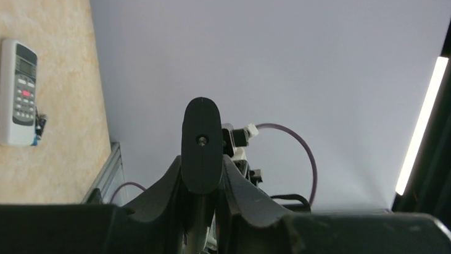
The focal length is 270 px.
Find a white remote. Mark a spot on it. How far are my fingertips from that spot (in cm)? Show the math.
Where the fingertips would meet: at (204, 160), depth ≈ 14.9 cm
White remote: at (17, 92), depth ≈ 33.1 cm
Forward = object depth - fingertip depth = 33.1 - 14.9 = 18.2 cm
Right of the fingertips ≈ -23.4 cm
Down from the fingertips ≈ -6.1 cm
Straight-line distance = sqrt(forward^2 + right^2 + down^2) = sqrt(18.2^2 + (-23.4)^2 + (-6.1)^2) = 30.3 cm
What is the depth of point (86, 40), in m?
0.592
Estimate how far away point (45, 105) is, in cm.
42.5
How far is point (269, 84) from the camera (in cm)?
75.7
